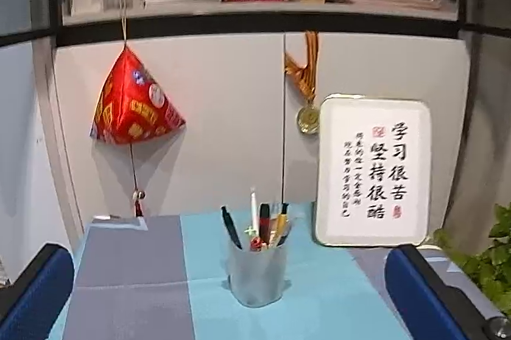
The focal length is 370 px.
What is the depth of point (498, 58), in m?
0.82
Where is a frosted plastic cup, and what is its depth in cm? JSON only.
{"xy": [257, 274], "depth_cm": 43.3}
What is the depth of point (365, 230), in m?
0.56
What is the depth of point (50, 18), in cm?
72.4
